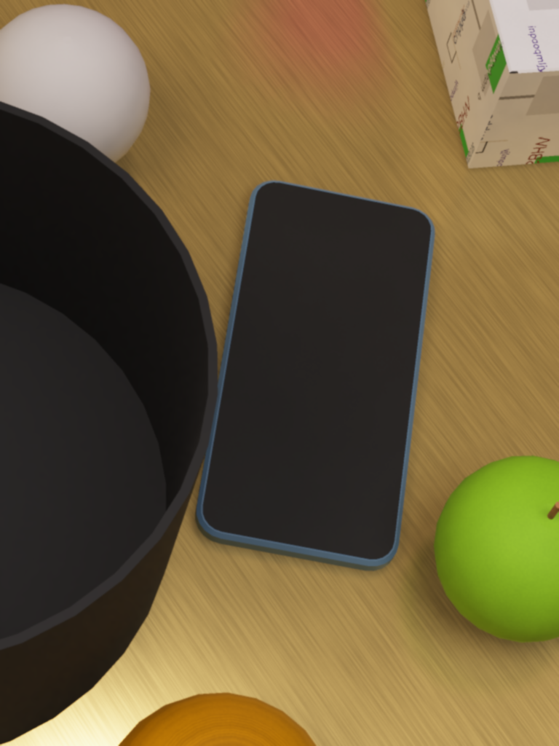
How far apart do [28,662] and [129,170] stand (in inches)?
9.99

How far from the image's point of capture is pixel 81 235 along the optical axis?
0.658 metres

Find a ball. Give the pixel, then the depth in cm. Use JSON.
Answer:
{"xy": [76, 74], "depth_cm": 68.9}

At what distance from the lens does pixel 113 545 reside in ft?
2.208

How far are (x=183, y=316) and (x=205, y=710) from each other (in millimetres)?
129

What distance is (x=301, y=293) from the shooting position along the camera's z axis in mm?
726

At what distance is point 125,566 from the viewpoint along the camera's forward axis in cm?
55.2

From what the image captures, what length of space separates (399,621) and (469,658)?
29mm

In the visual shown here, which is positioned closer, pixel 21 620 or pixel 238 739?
pixel 238 739

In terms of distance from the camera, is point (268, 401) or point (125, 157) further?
point (125, 157)

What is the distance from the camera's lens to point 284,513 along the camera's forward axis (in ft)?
2.243

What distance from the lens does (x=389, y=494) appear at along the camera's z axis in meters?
0.693

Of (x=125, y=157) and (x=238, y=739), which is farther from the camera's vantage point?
(x=125, y=157)

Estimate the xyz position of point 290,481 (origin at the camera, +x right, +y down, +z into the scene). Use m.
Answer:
(0.004, 0.040, 0.690)

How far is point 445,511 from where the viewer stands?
0.662 metres

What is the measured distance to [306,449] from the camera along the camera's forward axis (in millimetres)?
696

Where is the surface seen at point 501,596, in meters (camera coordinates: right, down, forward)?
(0.076, 0.076, 0.640)

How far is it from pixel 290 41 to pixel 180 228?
0.346 feet
